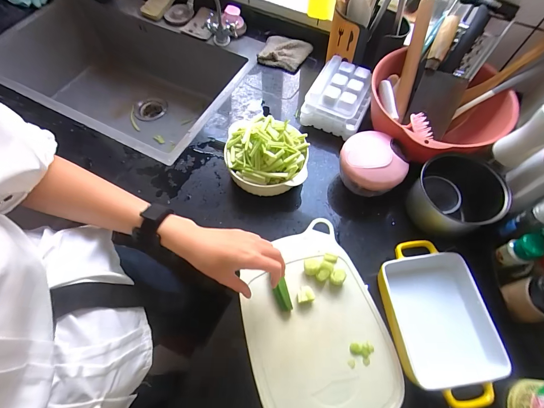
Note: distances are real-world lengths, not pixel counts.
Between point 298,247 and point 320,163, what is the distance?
196mm

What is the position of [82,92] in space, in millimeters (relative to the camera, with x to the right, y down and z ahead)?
(-752, -443, 1145)

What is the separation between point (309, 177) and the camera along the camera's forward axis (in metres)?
0.60

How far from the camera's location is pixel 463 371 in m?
0.41

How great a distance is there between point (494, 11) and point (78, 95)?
4.398 feet

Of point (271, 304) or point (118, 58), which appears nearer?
point (271, 304)

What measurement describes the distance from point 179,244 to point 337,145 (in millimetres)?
434

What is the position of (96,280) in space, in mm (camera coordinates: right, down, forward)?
(-199, 87, 327)

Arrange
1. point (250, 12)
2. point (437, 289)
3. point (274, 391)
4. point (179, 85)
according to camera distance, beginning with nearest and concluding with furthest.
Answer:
point (274, 391) < point (437, 289) < point (250, 12) < point (179, 85)

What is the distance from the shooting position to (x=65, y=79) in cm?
113.1

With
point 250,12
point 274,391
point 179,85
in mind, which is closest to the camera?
point 274,391

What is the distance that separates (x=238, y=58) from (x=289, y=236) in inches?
21.29

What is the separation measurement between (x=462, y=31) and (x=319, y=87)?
0.30 metres

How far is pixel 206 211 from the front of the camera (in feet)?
1.85

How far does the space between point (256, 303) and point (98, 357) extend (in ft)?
0.76

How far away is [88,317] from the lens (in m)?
0.30

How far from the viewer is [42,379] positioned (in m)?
0.22

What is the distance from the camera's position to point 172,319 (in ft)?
1.62

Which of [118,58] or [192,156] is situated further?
[118,58]

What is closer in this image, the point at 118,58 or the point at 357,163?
the point at 357,163

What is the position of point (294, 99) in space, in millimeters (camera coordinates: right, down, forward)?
(56, -256, 708)

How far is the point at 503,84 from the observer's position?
561mm

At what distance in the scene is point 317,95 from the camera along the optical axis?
23.75 inches
